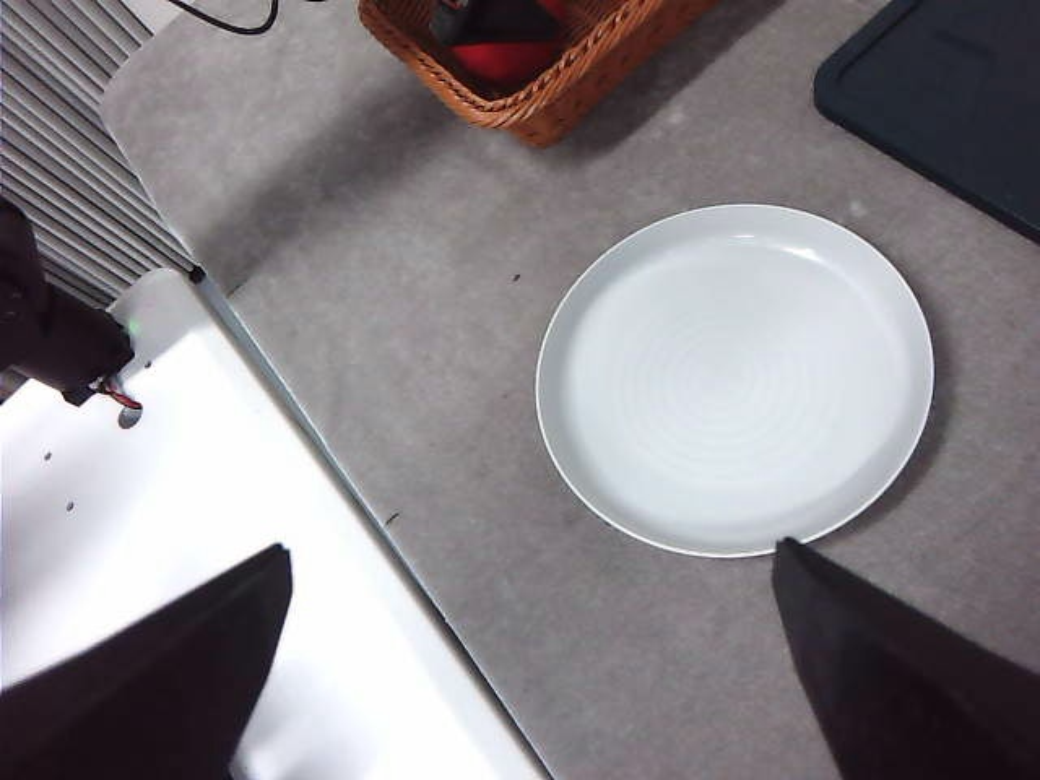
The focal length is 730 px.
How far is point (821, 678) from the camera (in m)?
0.105
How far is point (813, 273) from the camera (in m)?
0.372
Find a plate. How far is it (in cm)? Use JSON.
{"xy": [735, 377], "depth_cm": 36.7}
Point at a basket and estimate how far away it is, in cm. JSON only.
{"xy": [611, 33], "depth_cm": 40.3}
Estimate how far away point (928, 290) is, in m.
0.354
